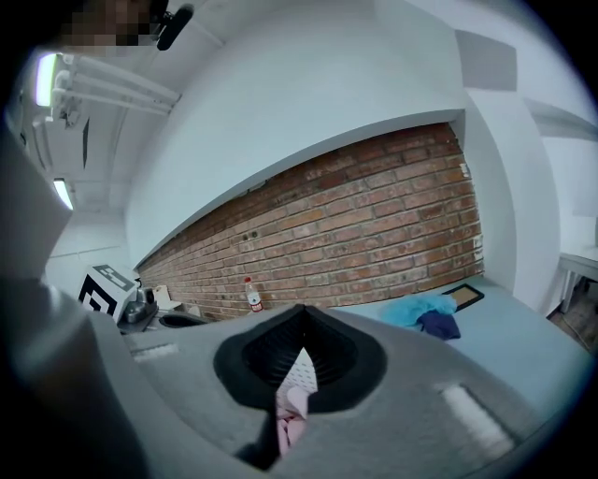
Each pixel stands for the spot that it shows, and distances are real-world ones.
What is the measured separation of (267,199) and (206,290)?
0.911 metres

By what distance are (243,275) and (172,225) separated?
0.717 metres

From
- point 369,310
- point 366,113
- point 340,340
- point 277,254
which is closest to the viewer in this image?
point 340,340

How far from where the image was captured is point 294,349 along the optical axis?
8.9 centimetres

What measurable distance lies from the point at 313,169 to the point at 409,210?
1.425 ft

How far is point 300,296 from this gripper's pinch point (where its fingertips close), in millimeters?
626

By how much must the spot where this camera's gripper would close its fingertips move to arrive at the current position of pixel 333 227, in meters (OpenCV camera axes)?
(0.142, -0.086, 0.483)

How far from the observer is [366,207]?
0.532m

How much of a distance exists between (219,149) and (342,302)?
0.976m

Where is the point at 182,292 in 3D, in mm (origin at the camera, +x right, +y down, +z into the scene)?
(-1260, 602, 1187)

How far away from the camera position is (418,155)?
1.407 ft

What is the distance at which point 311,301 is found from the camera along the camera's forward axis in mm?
661

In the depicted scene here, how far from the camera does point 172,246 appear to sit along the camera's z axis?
3.792 feet

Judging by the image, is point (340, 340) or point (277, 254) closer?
point (340, 340)

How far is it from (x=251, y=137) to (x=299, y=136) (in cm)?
23.2

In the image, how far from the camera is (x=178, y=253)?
110.7cm

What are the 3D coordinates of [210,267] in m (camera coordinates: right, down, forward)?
(-0.661, 0.230, 0.919)

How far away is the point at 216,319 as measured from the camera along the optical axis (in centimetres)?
99.6

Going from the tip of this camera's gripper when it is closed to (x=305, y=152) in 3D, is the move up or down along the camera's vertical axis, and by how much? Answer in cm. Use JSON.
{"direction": "up", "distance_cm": 36.0}

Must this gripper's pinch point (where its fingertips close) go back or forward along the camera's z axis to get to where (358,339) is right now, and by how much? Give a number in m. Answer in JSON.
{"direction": "back", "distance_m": 0.049}

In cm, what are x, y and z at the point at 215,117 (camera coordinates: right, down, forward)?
(-50.3, -69.3, 61.0)

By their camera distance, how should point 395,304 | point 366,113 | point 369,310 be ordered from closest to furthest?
point 366,113 < point 395,304 < point 369,310

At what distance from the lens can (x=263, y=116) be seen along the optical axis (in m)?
0.496

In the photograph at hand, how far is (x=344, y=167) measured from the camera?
0.543 metres

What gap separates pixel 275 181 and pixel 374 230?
50.4 centimetres

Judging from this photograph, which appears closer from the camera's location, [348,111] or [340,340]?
[340,340]
